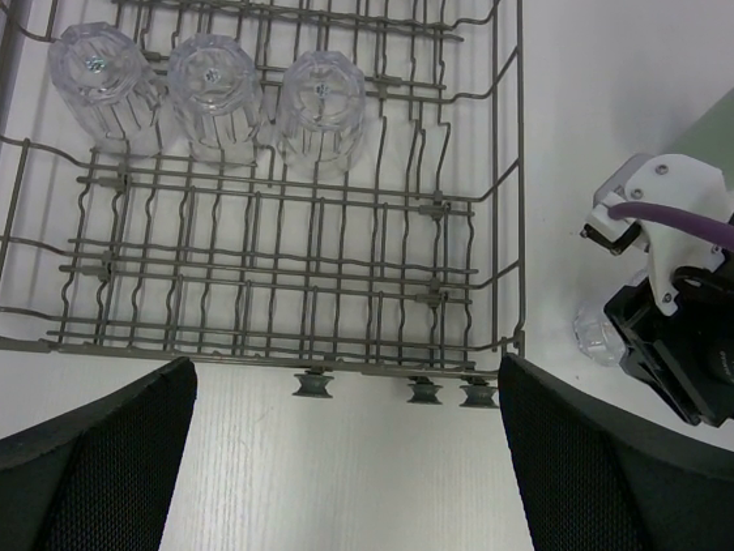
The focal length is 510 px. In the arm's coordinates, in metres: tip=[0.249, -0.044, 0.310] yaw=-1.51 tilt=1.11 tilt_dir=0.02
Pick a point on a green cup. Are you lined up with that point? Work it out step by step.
Green cup: at (722, 140)
Going straight down, the gripper lands at: (320, 397)
Error right in the image: about 0.323 m
Error up in the image: about 0.203 m
Image right, in the arm's axes = (cos(yaw), sin(yaw)) = (cos(-1.51), sin(-1.51)) = (0.061, -0.998)
Image up, in the arm's axes = (-sin(yaw), cos(yaw)) = (0.998, 0.061)
Move = error right * image right + error up * image up = 0.323 * (0.061, -0.998) + 0.203 * (0.998, 0.061) = (0.222, -0.310) m
Target = tip + move = (0.249, -0.044) + (0.222, -0.310) = (0.471, -0.354) m
Distance to move = sqrt(0.222^2 + (-0.310)^2) = 0.381 m
Lined up (within 0.02 m)? 0.381 >= 0.02, so no
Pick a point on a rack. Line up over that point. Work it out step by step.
Rack: at (385, 268)
Going straight down, the gripper lands at: (320, 397)
Error right in the image: about 0.060 m
Error up in the image: about 0.119 m
Image right, in the arm's axes = (cos(yaw), sin(yaw)) = (cos(-1.51), sin(-1.51)) = (0.061, -0.998)
Image up, in the arm's axes = (-sin(yaw), cos(yaw)) = (0.998, 0.061)
Move = error right * image right + error up * image up = 0.060 * (0.061, -0.998) + 0.119 * (0.998, 0.061) = (0.122, -0.053) m
Target = tip + move = (0.249, -0.044) + (0.122, -0.053) = (0.371, -0.097) m
Distance to move = sqrt(0.122^2 + (-0.053)^2) = 0.133 m
Lined up before moving (within 0.02 m)? 0.133 >= 0.02, so no
